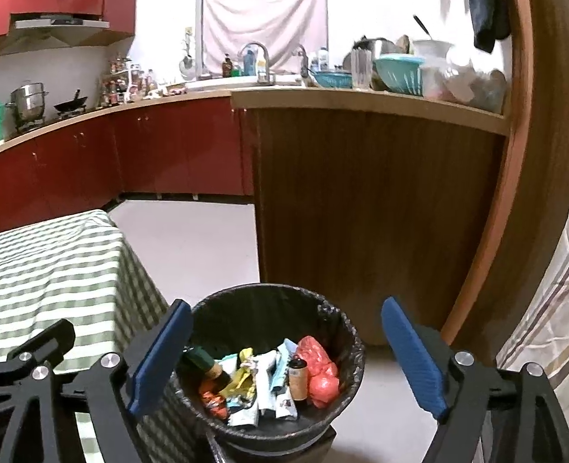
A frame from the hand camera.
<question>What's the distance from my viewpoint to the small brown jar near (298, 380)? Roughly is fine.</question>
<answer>About 304 mm.</answer>
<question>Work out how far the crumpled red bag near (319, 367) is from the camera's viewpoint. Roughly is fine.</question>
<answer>It's roughly 325 mm from the lens.</answer>
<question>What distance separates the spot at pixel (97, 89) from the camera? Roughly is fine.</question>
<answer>It's about 1894 mm away.</answer>
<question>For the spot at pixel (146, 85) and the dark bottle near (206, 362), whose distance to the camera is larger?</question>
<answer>The spot at pixel (146, 85) lies farther out.</answer>
